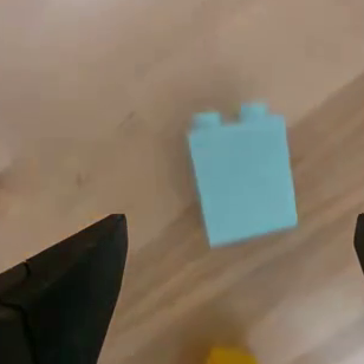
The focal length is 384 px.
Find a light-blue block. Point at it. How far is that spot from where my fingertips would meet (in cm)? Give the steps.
Where the fingertips would meet: pixel (248, 232), depth ≈ 11.0 cm
Light-blue block: pixel (241, 180), depth ≈ 12.5 cm
Forward = object depth - fingertip depth = 12.5 - 11.0 = 1.5 cm
Right of the fingertips ≈ -0.1 cm
Down from the fingertips ≈ -1.4 cm
Distance = √(forward² + right² + down²) = √(1.5² + (-0.1)² + (-1.4)²) = 2.1 cm
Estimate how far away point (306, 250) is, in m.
0.16
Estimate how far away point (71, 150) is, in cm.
13.5
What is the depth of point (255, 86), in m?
0.14
